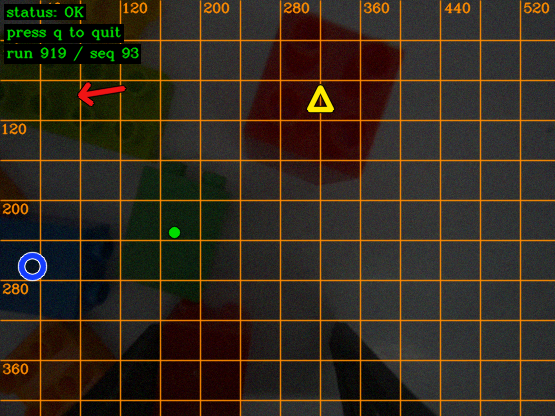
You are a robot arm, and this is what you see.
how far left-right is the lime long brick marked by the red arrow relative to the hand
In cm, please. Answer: left 6.2 centimeters
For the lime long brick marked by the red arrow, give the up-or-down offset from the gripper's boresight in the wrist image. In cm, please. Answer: up 8.3 centimeters
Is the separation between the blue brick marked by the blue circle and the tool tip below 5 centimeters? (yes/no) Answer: no
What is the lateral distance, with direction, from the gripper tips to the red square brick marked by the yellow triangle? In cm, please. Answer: right 1.7 centimeters
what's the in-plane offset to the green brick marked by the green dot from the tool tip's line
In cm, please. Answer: left 2.6 centimeters, then up 4.3 centimeters
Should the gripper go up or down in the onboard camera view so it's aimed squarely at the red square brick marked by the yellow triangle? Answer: up
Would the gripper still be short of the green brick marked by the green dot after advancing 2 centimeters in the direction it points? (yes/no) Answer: no
